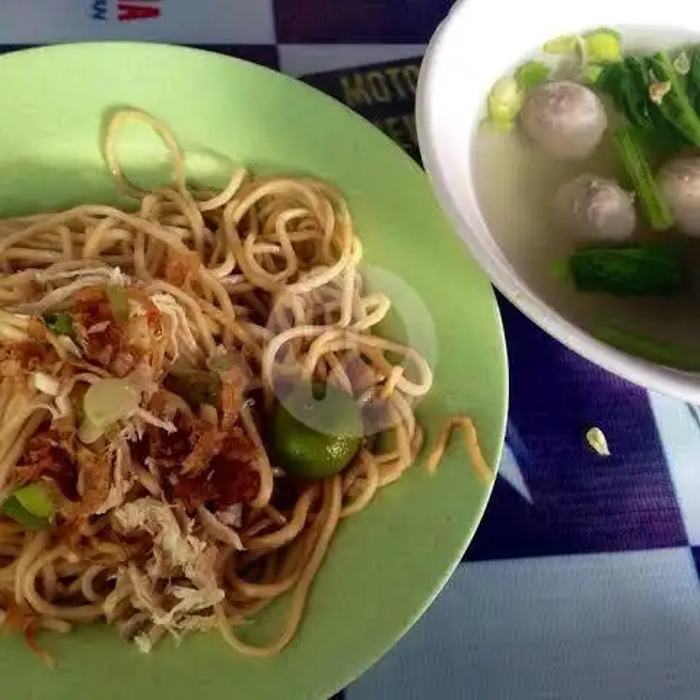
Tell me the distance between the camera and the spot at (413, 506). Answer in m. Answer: 0.440 metres
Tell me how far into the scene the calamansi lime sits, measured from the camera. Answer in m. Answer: 0.445 metres
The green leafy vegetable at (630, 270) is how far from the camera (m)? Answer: 0.476 metres
